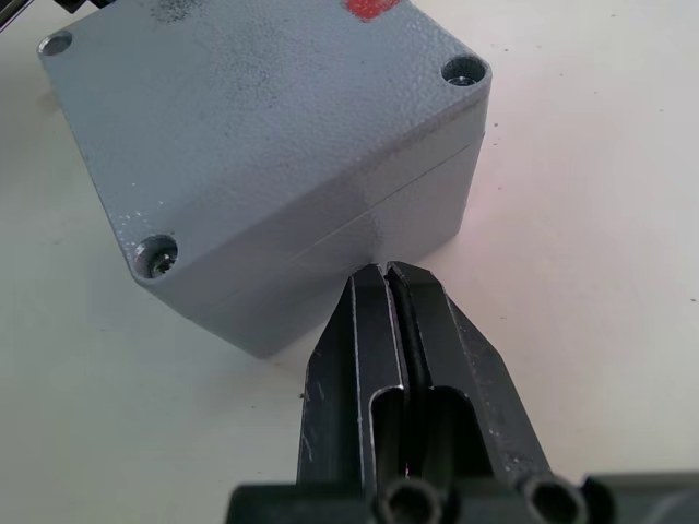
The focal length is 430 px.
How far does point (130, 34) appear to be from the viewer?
94 mm

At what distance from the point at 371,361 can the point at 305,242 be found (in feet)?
0.084

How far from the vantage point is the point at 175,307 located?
0.074 metres

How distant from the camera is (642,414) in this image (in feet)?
0.331

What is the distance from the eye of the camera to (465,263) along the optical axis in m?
0.121

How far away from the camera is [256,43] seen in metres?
0.086

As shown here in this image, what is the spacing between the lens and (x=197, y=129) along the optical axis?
0.255 feet

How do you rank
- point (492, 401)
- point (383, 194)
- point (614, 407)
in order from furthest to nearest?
1. point (614, 407)
2. point (383, 194)
3. point (492, 401)

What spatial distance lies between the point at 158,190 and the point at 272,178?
0.020 metres

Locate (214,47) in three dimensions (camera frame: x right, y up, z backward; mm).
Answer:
(-28, 44, -88)

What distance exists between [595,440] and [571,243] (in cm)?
5.1

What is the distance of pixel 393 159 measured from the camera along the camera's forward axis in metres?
0.074

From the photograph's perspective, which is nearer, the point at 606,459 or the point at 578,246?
the point at 606,459

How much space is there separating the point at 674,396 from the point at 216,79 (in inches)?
4.96

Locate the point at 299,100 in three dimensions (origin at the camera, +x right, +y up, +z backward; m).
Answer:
(-0.009, 0.029, -0.077)

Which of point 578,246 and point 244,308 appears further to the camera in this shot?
point 578,246

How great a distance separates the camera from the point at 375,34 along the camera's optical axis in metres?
0.081

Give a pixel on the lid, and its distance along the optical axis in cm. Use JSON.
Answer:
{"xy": [262, 103], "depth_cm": 7.8}
